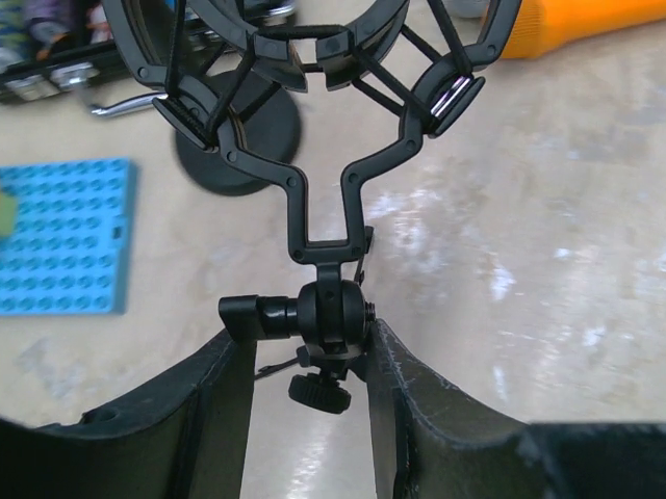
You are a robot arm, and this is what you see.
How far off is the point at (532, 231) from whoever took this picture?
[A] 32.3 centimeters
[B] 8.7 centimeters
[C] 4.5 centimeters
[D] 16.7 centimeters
A
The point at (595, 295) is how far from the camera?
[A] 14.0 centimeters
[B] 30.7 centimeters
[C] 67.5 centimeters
B
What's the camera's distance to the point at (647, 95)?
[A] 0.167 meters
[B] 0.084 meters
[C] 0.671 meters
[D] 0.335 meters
D
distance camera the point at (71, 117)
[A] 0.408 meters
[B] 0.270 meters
A
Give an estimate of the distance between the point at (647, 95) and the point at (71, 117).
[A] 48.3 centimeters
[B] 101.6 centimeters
A
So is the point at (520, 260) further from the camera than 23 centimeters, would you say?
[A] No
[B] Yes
B
